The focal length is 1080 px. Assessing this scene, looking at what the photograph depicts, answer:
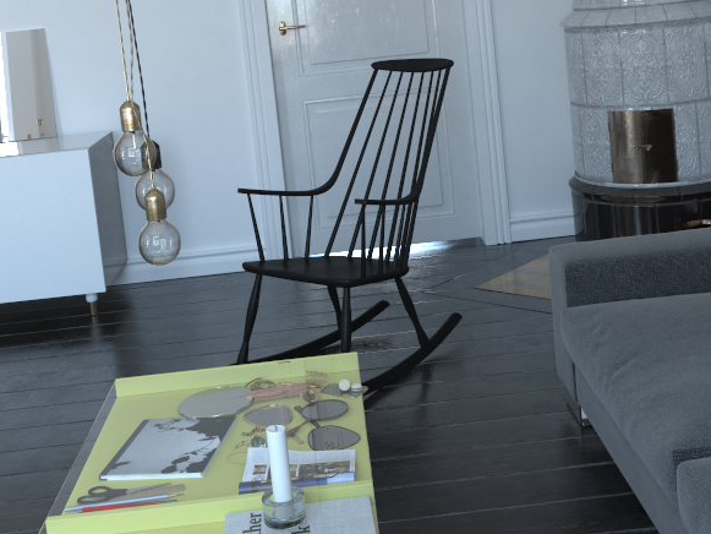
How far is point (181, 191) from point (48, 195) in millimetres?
747

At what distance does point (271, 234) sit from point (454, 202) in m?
0.89

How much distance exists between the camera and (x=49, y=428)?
358cm

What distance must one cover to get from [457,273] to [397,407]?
143 centimetres

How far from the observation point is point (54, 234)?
4557 millimetres

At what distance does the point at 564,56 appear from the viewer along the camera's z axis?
500 centimetres

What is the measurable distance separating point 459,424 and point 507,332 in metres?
0.80

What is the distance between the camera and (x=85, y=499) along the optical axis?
344 inches

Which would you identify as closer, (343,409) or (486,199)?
(486,199)

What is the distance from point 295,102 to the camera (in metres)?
5.06

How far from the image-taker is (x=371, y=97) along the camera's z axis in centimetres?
507

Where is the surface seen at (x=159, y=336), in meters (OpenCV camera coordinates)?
(-0.77, 0.27, 4.37)

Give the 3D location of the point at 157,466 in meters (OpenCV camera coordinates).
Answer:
(-1.61, 1.59, 9.17)

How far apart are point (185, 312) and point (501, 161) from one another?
1628mm

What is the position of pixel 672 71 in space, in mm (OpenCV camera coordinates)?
(1299, -793, 4343)

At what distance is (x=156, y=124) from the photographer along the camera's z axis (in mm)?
5012

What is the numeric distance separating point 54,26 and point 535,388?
9.26 ft

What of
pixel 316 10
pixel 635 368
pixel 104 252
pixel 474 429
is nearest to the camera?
pixel 635 368

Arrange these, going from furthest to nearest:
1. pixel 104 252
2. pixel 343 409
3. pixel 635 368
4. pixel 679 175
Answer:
pixel 343 409
pixel 104 252
pixel 679 175
pixel 635 368

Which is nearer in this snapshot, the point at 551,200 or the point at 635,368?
the point at 635,368

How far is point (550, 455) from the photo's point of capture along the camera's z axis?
3.02m

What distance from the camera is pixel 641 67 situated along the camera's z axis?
436 centimetres

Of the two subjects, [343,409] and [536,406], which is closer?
[536,406]
